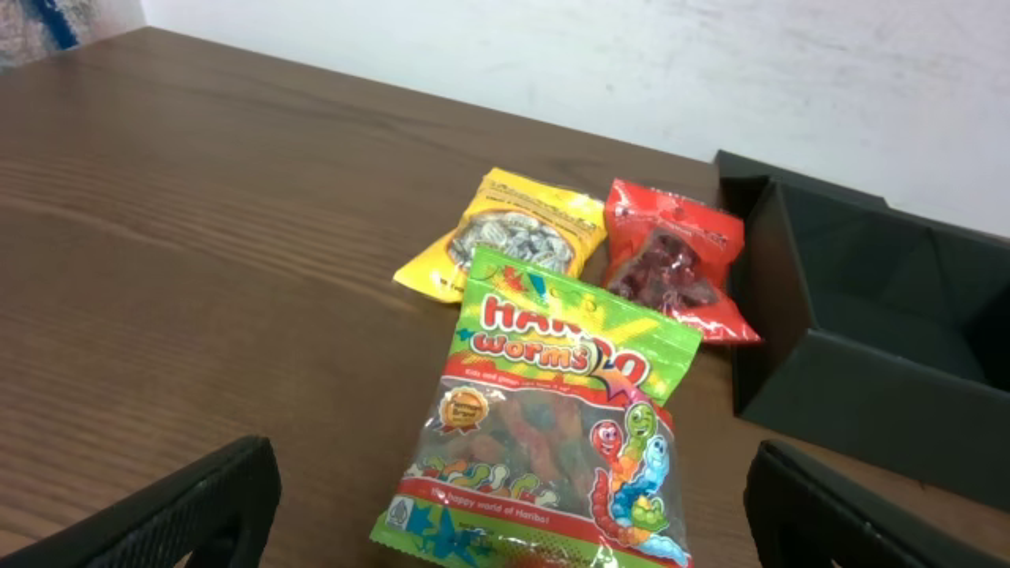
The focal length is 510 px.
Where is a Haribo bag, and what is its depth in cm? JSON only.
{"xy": [538, 488], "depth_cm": 23.2}
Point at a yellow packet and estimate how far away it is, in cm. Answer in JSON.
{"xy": [531, 220], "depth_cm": 37.3}
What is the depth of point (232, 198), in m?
0.387
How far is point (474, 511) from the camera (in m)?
0.220
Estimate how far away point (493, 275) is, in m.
0.310
